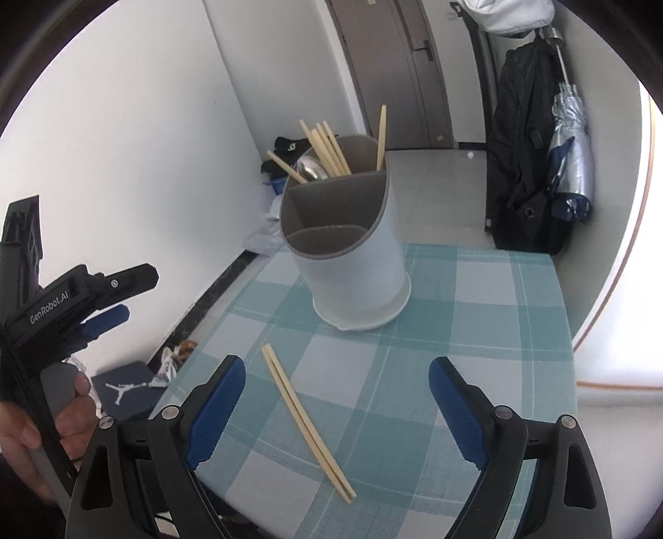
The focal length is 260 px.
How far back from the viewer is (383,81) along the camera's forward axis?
1.759 meters

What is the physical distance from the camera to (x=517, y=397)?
0.165 metres

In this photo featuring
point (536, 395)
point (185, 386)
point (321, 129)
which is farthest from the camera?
point (185, 386)

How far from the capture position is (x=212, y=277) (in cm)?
111.0

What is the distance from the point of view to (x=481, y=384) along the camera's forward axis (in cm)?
18.7

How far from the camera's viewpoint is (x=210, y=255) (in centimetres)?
108.4

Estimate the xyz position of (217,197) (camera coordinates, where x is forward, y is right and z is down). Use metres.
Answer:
(1.054, -0.572, -0.426)

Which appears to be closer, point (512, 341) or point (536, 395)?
point (536, 395)

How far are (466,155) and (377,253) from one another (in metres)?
2.226

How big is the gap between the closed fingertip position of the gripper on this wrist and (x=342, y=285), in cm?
10.4

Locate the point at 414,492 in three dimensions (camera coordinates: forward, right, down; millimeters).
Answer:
(138, 57, 151)

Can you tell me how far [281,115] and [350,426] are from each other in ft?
5.565

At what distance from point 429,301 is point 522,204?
0.274 metres

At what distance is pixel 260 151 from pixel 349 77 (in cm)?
143.8

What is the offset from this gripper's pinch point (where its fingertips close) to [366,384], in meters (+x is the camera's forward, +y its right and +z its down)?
(0.093, 0.025, 0.052)

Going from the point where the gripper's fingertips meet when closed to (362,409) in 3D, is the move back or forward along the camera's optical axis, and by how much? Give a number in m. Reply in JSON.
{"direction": "forward", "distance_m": 0.075}

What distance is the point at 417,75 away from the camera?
159.0 centimetres

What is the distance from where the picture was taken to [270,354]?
0.899 ft

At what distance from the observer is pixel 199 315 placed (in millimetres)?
1044

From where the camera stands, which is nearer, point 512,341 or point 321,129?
point 512,341

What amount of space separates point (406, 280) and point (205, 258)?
3.456 feet

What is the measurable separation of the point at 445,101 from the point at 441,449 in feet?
8.150

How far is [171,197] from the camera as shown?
850mm

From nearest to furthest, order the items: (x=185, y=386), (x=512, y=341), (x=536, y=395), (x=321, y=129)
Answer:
(x=536, y=395)
(x=512, y=341)
(x=321, y=129)
(x=185, y=386)

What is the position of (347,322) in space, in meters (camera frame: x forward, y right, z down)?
(0.259, 0.008, 0.035)

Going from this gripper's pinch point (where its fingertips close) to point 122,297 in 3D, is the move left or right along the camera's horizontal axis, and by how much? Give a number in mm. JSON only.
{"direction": "left", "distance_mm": 133}

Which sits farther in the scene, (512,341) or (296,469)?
(512,341)
